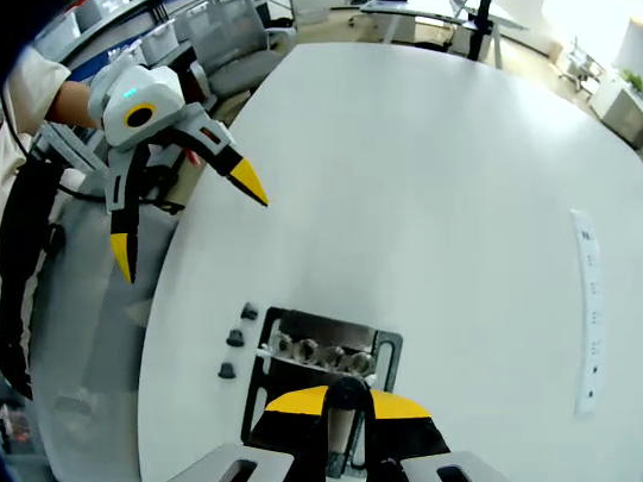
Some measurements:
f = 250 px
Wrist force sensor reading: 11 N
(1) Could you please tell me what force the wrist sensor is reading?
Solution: The wrist force sensor is reading 11 N.
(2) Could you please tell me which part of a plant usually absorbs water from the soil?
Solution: A plant usually absorbs water from the soil through its roots.
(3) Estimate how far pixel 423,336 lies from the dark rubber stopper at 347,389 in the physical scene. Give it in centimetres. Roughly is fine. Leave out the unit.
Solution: 14
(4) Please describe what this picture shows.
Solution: A gripper with yellow-tipped black fingers reaches over a white table towards a dark metal frame holding a row of shiny round pieces, with a second similar gripper at the upper left and an office-like room behind.
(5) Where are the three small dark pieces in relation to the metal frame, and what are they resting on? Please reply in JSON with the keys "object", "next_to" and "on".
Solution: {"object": "three small dark pieces", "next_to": "metal frame", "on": "white table"}
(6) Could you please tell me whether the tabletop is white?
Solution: Yes, it is white.
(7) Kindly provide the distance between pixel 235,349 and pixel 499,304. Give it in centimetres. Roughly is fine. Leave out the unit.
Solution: 29
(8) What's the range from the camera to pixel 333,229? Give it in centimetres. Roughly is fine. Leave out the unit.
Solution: 28
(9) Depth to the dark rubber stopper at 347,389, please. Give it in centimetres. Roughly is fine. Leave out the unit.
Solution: 11
